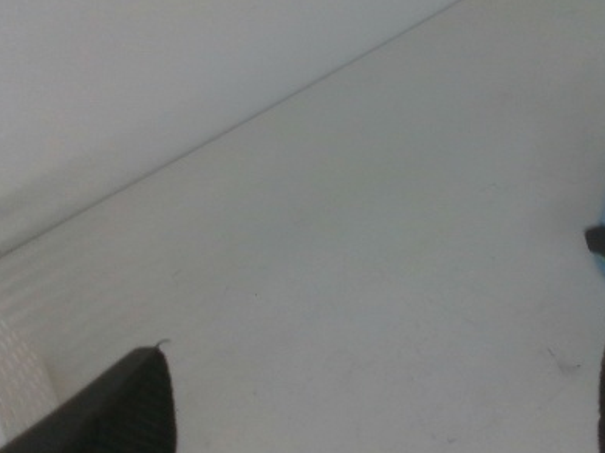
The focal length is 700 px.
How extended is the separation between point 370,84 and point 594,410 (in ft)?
1.272

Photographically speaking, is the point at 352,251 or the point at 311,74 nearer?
the point at 352,251

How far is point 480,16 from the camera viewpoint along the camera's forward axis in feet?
2.420

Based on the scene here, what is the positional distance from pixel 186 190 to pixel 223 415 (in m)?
0.231

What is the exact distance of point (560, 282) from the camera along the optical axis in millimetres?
526

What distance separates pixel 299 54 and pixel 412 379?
347 mm

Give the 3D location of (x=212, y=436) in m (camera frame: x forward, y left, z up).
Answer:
(0.518, 0.064, -0.152)

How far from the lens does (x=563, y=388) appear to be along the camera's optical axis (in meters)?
0.477

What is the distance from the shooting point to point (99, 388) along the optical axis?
0.342ft

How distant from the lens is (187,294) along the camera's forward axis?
0.600 m

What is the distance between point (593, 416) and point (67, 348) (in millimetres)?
408

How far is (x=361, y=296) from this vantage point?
1.835 ft

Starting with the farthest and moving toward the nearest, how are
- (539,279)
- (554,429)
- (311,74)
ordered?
(311,74) > (539,279) > (554,429)

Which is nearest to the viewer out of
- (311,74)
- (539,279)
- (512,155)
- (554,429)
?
(554,429)

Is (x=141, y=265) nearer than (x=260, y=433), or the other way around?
(x=260, y=433)

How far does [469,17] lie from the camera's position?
74.0 centimetres

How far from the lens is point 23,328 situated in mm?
614

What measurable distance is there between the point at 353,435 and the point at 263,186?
0.255 meters

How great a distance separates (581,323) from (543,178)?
14.4 centimetres

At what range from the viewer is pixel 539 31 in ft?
2.305

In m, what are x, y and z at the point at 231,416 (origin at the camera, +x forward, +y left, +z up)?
(0.525, 0.052, -0.140)

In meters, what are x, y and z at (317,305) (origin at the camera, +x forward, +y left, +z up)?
(0.563, -0.013, -0.063)
